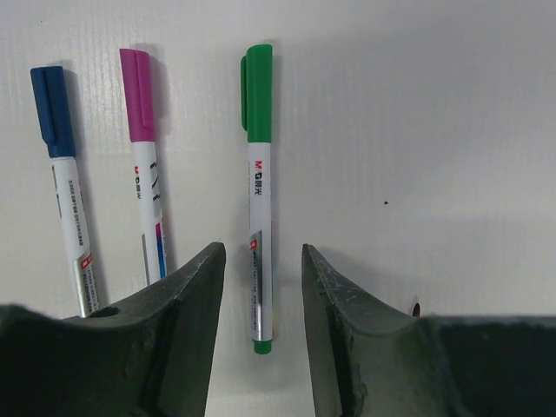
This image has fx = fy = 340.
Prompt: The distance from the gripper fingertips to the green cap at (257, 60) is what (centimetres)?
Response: The Euclidean distance from the gripper fingertips to the green cap at (257, 60) is 8.4 cm.

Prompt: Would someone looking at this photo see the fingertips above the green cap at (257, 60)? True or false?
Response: False.

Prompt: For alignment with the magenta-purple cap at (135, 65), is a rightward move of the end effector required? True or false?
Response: false

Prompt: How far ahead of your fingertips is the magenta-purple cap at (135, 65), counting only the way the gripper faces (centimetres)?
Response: In the gripper's forward direction, the gap from the tips to the magenta-purple cap at (135, 65) measures 6.0 cm.

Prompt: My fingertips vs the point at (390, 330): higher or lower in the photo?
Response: The fingertips are higher in the photo.

